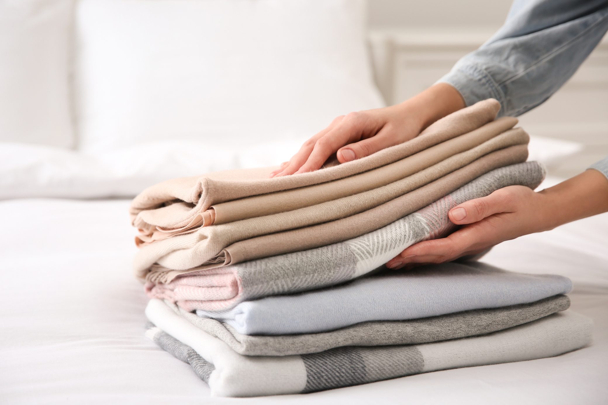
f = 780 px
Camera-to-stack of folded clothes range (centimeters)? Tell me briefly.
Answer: 73.8 cm or so.
